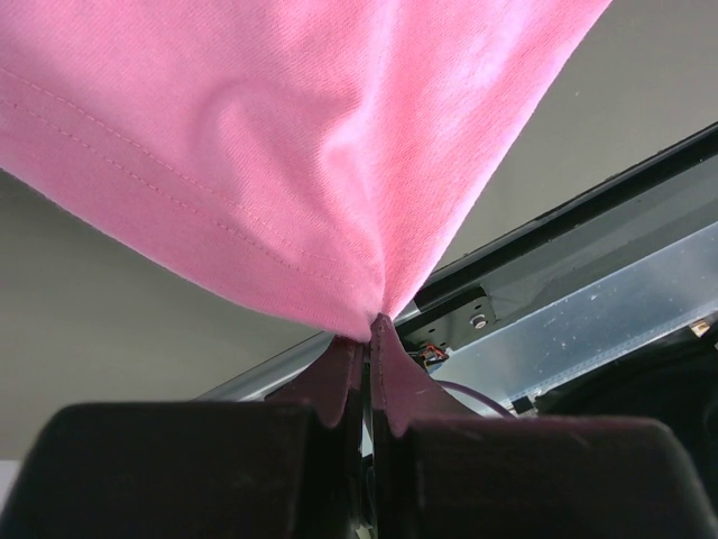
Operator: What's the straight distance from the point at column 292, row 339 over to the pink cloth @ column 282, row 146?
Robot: About 7.6 inches
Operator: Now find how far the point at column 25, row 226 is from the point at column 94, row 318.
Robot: About 2.7 inches
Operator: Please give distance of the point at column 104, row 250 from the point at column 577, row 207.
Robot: About 11.6 inches
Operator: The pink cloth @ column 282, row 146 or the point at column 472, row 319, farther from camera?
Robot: The point at column 472, row 319
